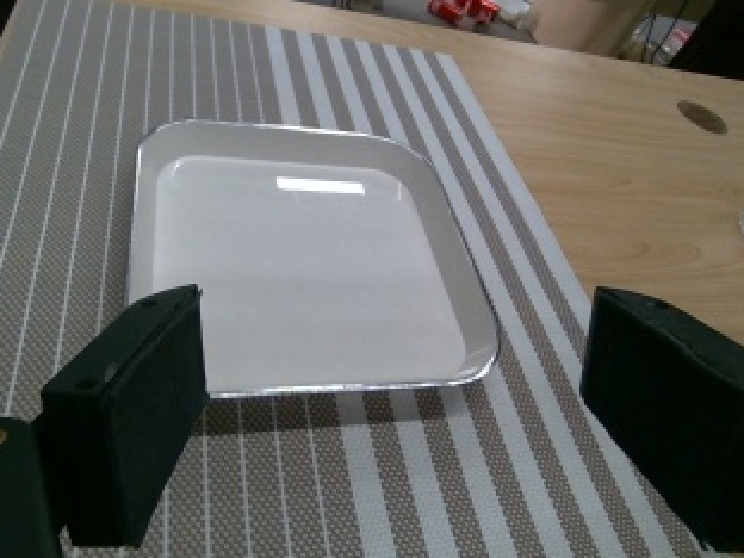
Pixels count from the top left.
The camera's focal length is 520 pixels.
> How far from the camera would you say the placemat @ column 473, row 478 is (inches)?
Maybe 7.8 in.
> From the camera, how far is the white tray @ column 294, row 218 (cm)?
About 25.9 cm.
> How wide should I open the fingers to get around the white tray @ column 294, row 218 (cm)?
Probably around 15.3 cm.
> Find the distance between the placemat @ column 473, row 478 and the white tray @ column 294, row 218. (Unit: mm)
Best guess: 145 mm.
